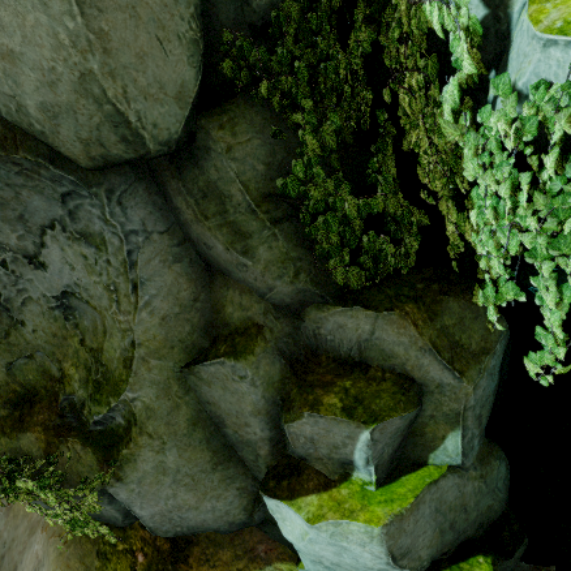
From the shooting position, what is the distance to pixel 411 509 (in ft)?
15.8

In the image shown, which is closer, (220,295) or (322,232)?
(322,232)

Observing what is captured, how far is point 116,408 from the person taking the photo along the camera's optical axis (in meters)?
6.01

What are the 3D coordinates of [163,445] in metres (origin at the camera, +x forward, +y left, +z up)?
(5.93, 1.74, -2.33)

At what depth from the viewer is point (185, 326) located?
19.4ft

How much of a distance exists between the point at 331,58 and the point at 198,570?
295 inches

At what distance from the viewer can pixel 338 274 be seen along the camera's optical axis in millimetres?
5215

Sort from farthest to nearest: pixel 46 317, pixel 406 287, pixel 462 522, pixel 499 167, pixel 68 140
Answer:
pixel 46 317
pixel 462 522
pixel 406 287
pixel 68 140
pixel 499 167

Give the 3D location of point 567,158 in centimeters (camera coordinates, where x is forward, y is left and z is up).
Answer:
(300, -205, 91)

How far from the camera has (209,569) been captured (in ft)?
20.4

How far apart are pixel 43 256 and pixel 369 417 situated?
15.8 feet

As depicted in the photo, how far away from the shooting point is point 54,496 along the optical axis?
604 cm

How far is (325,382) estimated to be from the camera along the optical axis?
208 inches

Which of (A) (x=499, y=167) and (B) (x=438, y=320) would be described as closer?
(A) (x=499, y=167)

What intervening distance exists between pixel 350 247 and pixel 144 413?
369 centimetres

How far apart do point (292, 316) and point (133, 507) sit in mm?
3835

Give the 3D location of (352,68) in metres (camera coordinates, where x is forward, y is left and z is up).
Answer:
(6.16, -0.96, 2.96)

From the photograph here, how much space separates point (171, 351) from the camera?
19.4 ft

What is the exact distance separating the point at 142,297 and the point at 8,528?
7.95 m

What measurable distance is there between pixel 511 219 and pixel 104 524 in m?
7.52

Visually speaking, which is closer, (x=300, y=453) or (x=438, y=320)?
(x=438, y=320)

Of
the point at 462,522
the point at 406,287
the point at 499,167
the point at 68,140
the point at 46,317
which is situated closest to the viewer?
the point at 499,167

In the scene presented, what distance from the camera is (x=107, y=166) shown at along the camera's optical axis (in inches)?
198
